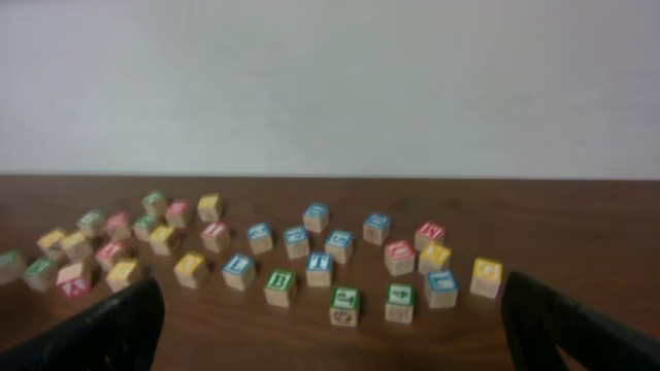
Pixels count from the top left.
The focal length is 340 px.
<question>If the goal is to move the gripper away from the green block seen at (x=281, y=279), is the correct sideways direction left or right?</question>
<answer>Right</answer>
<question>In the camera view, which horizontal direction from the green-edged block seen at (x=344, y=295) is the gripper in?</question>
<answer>Left</answer>
